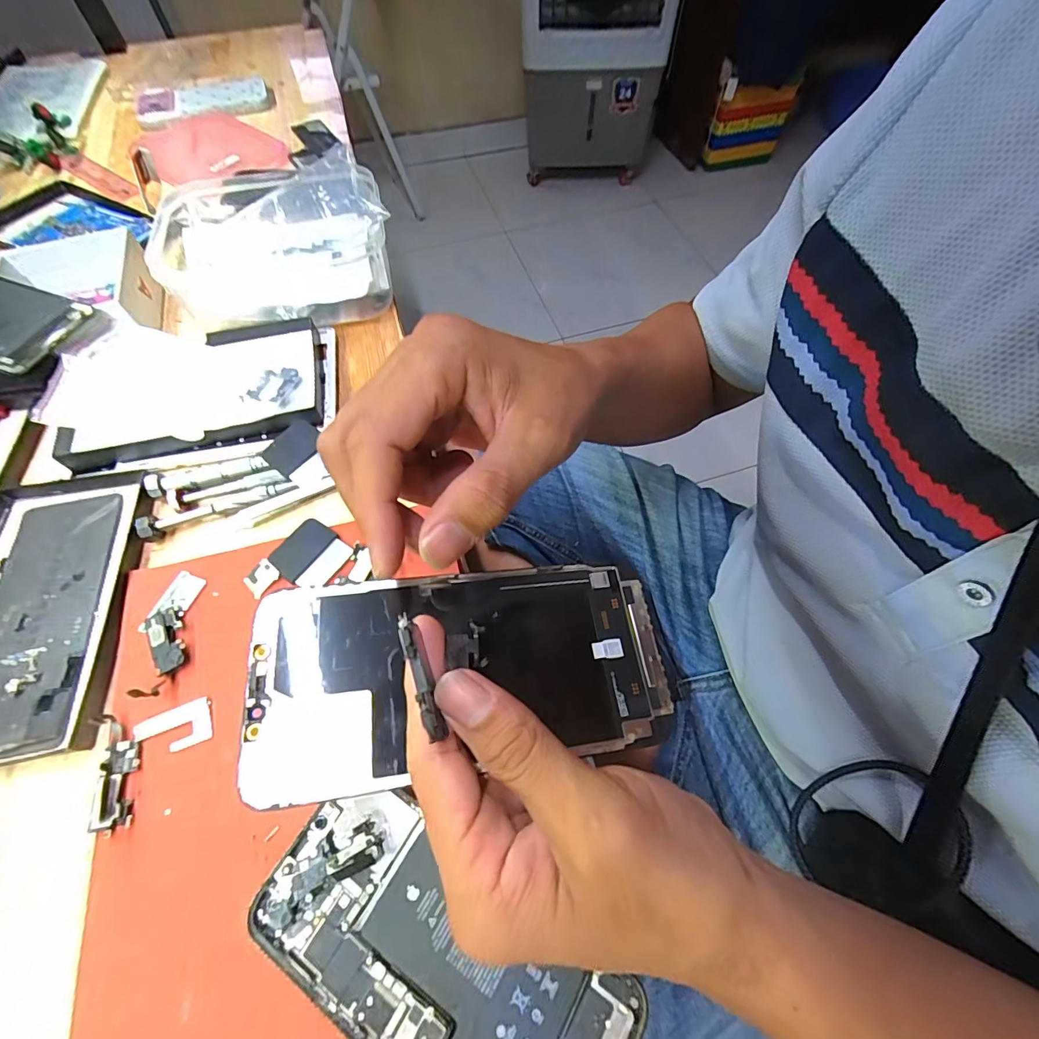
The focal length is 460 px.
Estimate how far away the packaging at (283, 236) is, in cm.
38.4
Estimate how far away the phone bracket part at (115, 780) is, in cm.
23.0
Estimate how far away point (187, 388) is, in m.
0.33
